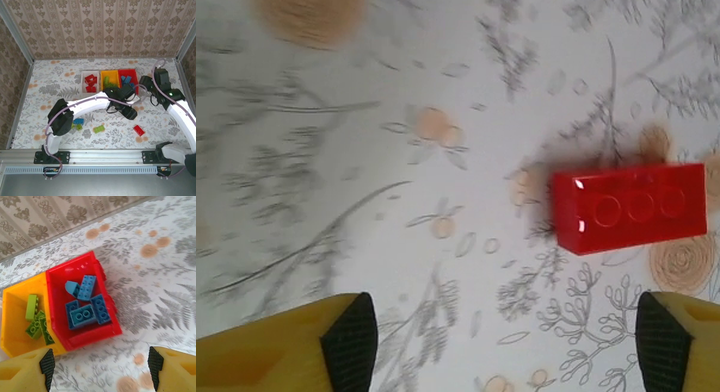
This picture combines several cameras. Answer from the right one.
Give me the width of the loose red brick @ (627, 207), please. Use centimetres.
I'd say 3.3 centimetres.

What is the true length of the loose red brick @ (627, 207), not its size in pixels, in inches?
2.7 inches end to end.

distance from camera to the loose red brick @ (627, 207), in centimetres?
19.0 centimetres or so.

